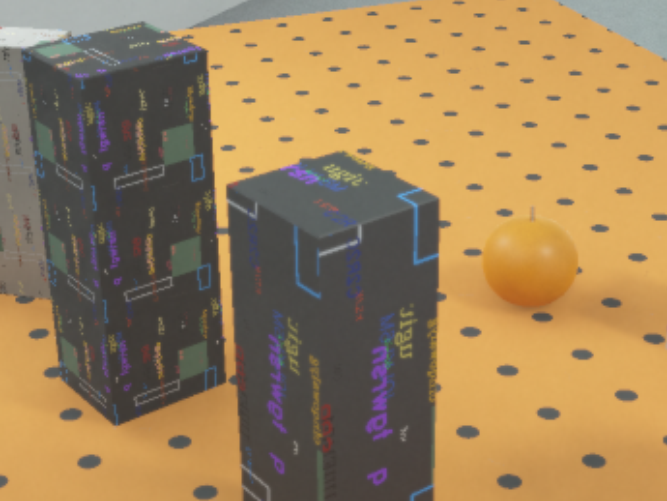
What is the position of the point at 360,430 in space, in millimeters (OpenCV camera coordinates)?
(12, 78, 610)

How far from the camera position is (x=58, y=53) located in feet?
2.439

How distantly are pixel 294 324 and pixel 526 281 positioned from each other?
0.327 metres

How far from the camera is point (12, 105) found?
0.878 m

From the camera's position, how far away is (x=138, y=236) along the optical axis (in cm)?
76.1

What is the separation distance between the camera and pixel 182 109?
75.0cm

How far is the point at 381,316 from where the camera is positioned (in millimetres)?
593

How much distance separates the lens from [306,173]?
614mm

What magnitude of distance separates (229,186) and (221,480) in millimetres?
210

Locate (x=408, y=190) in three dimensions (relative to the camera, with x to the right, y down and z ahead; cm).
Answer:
(3.2, -2.5, 59.5)

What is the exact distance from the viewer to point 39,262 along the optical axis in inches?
36.38

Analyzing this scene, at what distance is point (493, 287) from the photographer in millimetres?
905

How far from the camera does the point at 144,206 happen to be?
2.480 ft

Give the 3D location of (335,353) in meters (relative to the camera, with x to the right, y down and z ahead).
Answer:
(0.001, 0.043, 0.584)
